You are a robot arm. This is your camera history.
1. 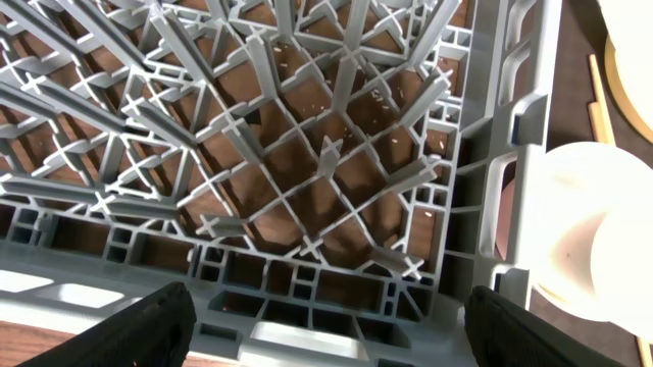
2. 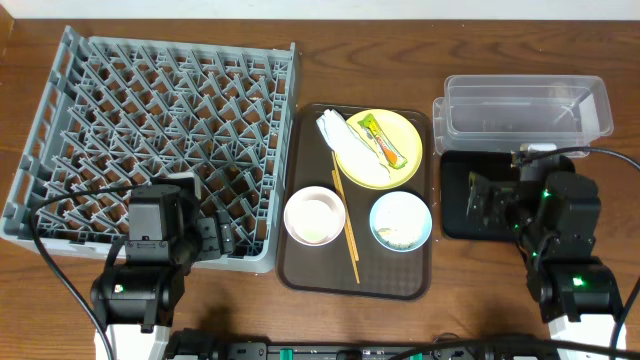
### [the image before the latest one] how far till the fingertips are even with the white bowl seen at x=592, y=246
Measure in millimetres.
77 millimeters

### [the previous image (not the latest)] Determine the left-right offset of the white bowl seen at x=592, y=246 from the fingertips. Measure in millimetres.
right: 146 millimeters

